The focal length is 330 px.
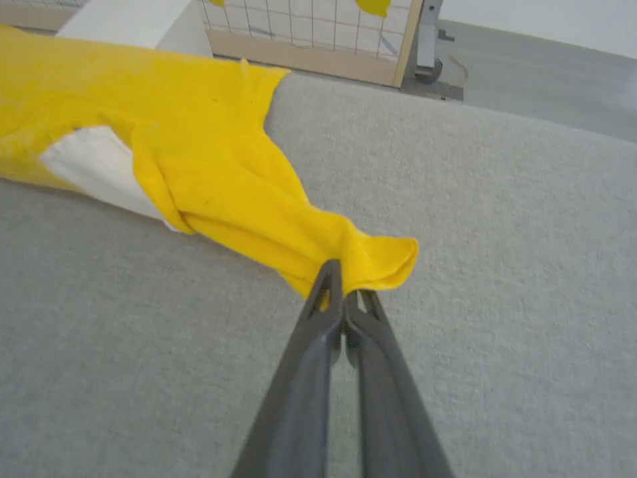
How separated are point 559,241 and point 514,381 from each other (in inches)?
3.91

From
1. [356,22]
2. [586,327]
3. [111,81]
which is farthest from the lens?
[356,22]

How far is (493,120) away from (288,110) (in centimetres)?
16.5

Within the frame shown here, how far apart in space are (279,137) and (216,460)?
0.638ft

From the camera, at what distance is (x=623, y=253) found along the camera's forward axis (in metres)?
0.204

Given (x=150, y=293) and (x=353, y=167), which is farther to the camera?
(x=353, y=167)

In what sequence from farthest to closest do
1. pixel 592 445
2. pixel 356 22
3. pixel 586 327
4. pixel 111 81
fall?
1. pixel 356 22
2. pixel 111 81
3. pixel 586 327
4. pixel 592 445

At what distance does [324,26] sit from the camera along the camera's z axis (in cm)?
69.9

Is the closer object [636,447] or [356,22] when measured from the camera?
[636,447]

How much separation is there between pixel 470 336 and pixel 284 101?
21.2cm

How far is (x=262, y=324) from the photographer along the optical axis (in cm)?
17.1

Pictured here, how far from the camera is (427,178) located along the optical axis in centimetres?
22.3

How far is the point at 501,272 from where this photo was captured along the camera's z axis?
191mm

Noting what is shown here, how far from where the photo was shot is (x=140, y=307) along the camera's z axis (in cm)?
17.4

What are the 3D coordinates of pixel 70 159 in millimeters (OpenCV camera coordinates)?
(-144, -46, 192)

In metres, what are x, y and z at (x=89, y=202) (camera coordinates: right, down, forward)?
(-0.141, -0.023, 0.204)

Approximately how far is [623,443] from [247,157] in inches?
10.05

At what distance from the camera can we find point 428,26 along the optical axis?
79.3 centimetres

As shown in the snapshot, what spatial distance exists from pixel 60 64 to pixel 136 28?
505mm

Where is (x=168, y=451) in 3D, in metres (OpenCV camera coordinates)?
(-0.067, 0.095, 0.146)

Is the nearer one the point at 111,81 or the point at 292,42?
the point at 111,81

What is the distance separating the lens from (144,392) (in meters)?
0.156

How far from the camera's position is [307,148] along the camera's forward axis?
9.14 inches
